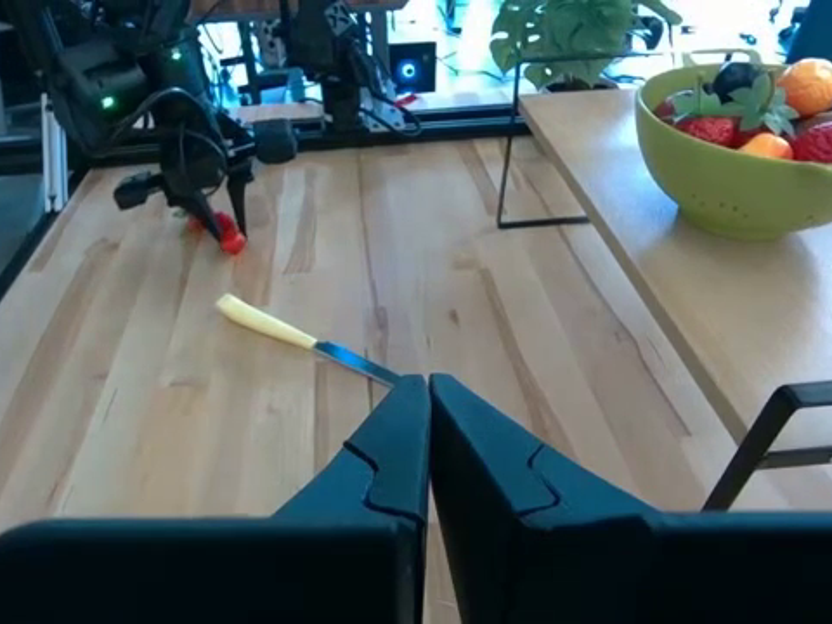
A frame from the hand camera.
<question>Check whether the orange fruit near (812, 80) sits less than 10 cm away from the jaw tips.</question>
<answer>Nope</answer>
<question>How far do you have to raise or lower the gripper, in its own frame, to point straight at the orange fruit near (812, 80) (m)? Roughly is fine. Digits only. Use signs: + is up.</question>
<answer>+0.07</answer>
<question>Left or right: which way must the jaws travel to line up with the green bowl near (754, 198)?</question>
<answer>right</answer>
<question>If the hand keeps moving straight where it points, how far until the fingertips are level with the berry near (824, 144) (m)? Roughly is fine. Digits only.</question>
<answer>0.19</answer>
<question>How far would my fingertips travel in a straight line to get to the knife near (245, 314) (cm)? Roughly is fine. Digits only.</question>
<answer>43</answer>
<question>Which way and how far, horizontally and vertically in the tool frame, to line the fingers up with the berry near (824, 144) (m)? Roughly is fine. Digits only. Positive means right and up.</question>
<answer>(+0.21, +0.04)</answer>
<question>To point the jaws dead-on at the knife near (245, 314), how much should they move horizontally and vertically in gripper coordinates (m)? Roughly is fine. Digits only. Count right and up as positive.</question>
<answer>(-0.14, -0.13)</answer>
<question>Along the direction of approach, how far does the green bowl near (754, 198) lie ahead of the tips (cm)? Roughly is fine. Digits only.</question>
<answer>19</answer>
